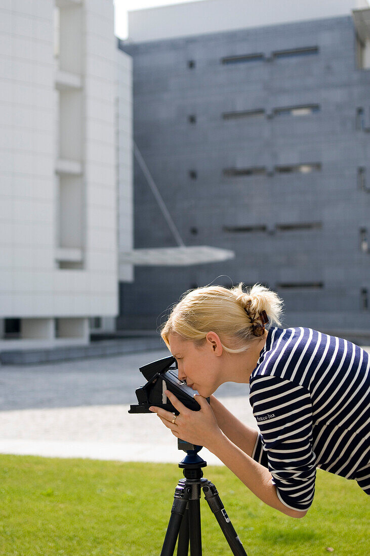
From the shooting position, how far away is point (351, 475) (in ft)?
7.47

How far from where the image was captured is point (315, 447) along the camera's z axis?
2176 mm

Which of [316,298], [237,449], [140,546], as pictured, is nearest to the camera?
[237,449]

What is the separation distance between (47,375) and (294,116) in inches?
1121

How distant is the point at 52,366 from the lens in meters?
19.0

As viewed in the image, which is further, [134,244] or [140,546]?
[134,244]

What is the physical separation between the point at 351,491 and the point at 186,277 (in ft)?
117

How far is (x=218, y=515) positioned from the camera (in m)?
2.22

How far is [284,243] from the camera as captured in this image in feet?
129

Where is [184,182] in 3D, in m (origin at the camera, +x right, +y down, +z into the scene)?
(-0.03, -6.41, 40.81)

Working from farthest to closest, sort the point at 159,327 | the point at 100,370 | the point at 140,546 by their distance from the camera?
the point at 100,370 → the point at 140,546 → the point at 159,327

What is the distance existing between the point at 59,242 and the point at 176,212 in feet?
54.0

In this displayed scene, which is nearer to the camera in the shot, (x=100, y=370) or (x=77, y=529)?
(x=77, y=529)

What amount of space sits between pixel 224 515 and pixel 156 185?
130ft

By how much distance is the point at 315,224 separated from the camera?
128ft

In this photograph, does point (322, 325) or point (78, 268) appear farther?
point (322, 325)

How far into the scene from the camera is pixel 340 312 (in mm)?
37719

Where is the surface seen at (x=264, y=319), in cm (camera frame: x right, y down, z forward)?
(29, 15, 219)

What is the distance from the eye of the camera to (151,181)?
133ft

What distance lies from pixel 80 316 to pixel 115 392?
12.6 metres

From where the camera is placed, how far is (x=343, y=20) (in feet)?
126

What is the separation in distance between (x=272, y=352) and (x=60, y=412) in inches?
358

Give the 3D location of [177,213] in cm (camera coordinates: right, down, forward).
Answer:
(-51, -433, 4081)
